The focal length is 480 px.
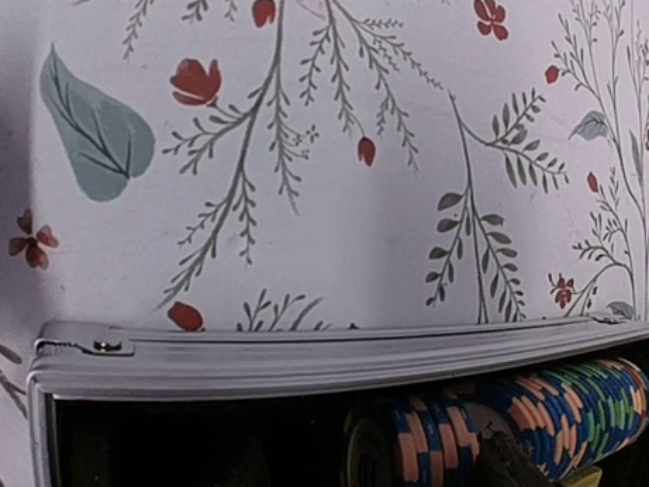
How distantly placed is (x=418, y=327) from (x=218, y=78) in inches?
3.42

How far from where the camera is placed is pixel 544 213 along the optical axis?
161 millimetres

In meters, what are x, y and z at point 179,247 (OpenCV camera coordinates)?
(-0.032, 0.001, 0.103)

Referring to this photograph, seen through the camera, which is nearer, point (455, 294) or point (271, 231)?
point (271, 231)

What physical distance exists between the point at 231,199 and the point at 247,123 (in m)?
0.018

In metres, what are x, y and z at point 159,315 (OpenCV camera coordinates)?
(-0.037, 0.016, 0.102)

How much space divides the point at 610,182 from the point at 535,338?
0.101 m

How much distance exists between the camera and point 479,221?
0.145m

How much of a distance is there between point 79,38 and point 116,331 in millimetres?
62

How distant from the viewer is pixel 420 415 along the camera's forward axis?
9.6cm

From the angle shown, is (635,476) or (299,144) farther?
(635,476)

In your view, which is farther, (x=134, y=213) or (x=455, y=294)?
(x=455, y=294)

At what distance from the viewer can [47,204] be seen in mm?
88

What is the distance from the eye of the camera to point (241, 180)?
0.354 feet

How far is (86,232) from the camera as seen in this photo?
9.3 cm

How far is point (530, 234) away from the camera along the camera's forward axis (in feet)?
0.517

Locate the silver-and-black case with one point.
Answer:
[334,355]

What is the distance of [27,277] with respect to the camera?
0.088 metres
